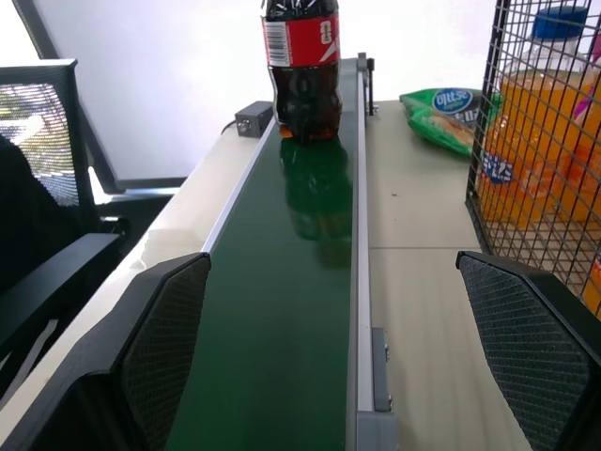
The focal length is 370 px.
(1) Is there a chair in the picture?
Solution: Yes, part of a black chair is at the left.
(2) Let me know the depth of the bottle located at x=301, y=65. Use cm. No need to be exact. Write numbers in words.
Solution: twenty-nine centimetres
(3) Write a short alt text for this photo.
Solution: A robot gripper faces a dark soda bottle on a green conveyor belt, with a wire basket of orange drinks to the right.
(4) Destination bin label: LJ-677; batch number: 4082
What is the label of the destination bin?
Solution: LJ-677
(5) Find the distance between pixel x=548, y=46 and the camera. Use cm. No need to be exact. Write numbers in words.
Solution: twenty-four centimetres
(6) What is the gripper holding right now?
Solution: Nothing, it's empty
